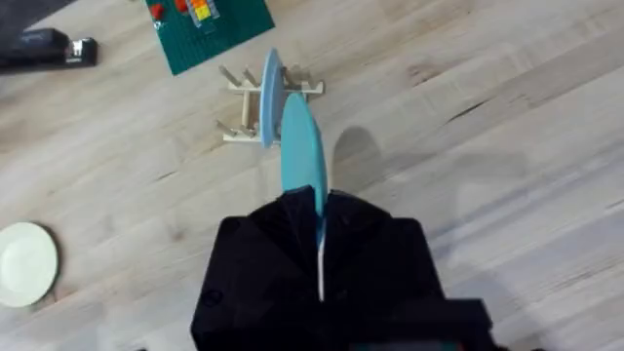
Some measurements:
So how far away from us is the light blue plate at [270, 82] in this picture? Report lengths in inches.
14.4 inches.
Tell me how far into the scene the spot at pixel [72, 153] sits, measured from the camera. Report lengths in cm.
51.6 centimetres.
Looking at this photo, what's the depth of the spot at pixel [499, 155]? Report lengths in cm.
43.0 centimetres.
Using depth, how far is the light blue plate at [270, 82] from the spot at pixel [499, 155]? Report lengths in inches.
11.2 inches.
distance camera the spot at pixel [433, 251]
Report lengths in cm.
42.8 centimetres.
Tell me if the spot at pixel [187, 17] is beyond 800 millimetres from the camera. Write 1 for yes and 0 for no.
0
